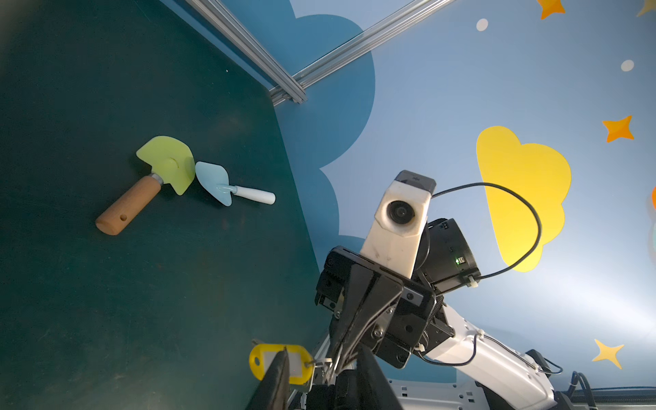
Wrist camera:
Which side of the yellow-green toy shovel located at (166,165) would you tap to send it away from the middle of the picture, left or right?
Right
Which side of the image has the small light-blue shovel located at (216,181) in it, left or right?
Left
